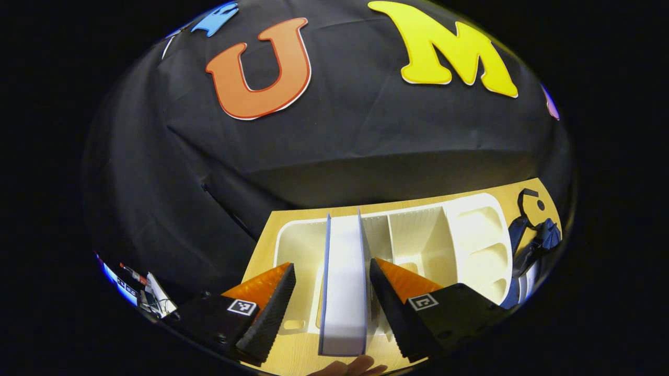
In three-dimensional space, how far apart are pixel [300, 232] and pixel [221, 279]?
71.0 centimetres
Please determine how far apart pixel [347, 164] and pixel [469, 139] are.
31.1 centimetres
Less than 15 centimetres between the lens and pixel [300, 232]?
no
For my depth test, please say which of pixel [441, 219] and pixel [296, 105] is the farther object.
pixel [296, 105]
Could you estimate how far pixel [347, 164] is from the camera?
37.7 centimetres
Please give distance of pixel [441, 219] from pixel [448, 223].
1.7 centimetres
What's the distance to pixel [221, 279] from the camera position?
54.9 centimetres
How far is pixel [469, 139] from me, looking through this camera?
27.4 centimetres
